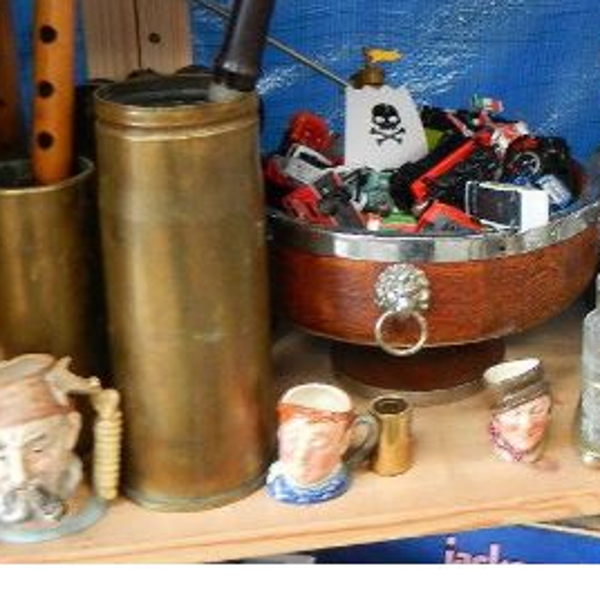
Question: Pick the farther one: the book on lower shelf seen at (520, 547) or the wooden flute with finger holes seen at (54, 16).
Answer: The book on lower shelf

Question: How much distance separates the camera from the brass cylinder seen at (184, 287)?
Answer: 92.6 cm

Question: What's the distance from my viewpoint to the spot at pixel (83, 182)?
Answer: 95.1 cm

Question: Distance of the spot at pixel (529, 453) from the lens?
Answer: 102.6 cm

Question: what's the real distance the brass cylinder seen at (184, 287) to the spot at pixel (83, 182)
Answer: 9.7 cm

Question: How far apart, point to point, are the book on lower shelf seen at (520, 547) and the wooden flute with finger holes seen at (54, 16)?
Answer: 57.5 cm

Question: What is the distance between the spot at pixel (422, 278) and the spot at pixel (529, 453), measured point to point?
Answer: 13.9 cm

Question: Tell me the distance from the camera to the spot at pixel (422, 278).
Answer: 101.4 cm

